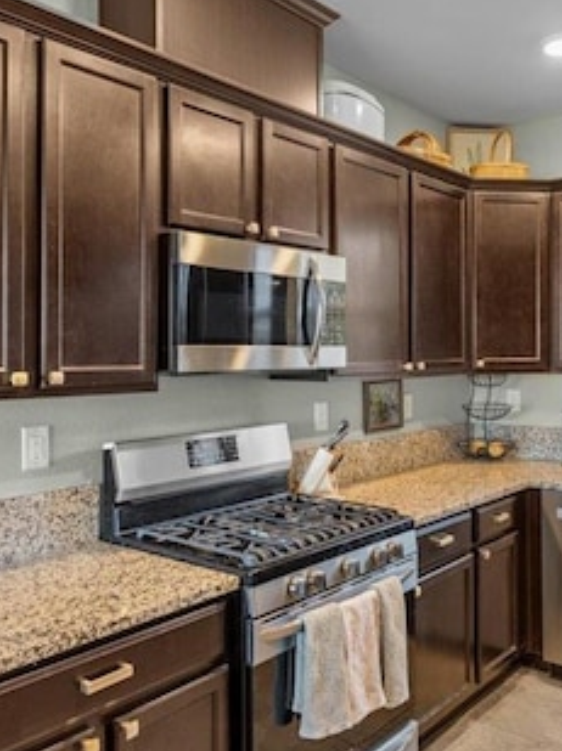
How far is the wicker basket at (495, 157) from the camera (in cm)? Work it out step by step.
Endpoints: (468, 170), (528, 170)
Actual size ≈ 31.4 cm
Size in the image = 528 - 468 = 60 px
Focal length ≈ 720 px
Distance from the camera = focal length · actual size / size in the image = 720 · 31.4 / 60 = 376.8 cm
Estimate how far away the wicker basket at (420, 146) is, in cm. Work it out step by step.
Endpoints: (398, 139), (452, 161)
Actual size ≈ 28.0 cm
Size in the image = √((452 - 398)² + (161 - 139)²) = 58 px
Distance from the camera = focal length · actual size / size in the image = 720 · 28.0 / 58 = 347.6 cm
